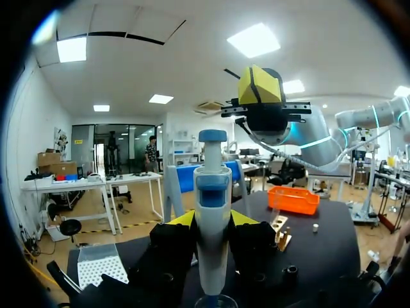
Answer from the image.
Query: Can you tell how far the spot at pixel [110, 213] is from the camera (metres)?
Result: About 1.304 m.
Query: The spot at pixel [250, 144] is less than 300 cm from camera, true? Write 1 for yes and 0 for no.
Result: 0
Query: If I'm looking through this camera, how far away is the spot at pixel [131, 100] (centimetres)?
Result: About 333.0 cm.
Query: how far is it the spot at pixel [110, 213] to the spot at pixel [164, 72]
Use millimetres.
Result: About 2624 mm.
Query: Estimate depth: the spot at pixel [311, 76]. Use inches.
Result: About 72.1 in.
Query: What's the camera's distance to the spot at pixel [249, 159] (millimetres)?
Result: About 5573 mm.
